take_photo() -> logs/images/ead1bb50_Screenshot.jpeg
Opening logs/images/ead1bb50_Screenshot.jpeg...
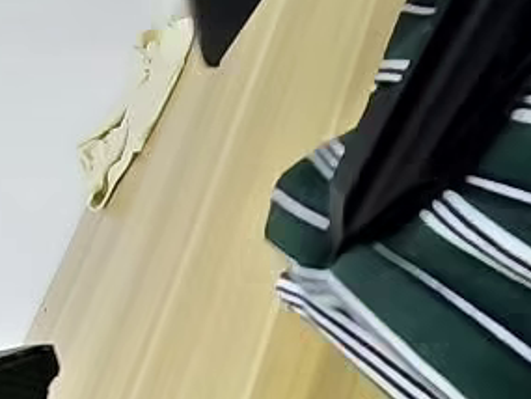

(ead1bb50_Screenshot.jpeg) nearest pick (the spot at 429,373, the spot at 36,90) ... The spot at 429,373
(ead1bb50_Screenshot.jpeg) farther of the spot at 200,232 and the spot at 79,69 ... The spot at 79,69
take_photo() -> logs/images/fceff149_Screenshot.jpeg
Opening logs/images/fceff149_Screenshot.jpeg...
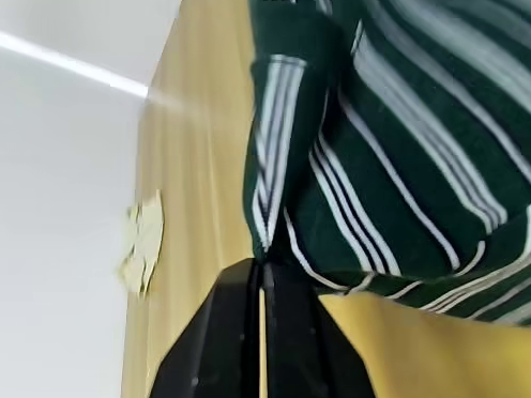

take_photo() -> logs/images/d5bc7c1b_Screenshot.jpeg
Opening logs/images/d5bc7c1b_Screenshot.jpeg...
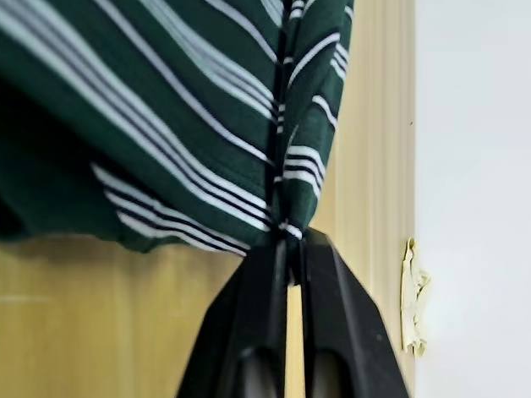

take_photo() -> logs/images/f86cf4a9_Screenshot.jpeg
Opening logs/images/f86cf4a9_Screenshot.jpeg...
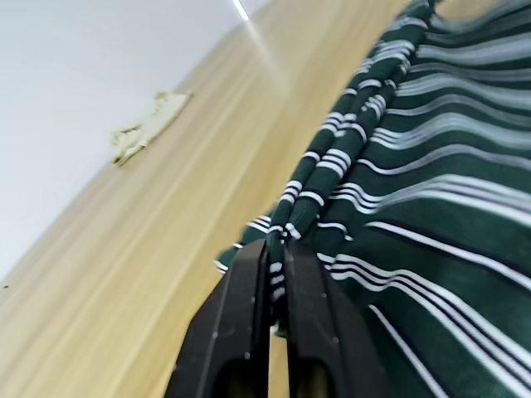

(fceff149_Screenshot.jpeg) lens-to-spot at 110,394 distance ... 60.8 centimetres
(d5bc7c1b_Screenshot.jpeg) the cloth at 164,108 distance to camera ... 10.1 centimetres
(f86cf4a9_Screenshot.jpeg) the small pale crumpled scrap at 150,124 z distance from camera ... 58.3 centimetres
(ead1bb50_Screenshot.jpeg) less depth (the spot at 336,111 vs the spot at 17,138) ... The spot at 336,111
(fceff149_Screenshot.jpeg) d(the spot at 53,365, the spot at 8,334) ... 9.9 centimetres
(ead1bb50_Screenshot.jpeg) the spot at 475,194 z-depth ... 13.9 centimetres
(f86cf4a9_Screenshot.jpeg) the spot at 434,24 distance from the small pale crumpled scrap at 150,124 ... 56.4 centimetres
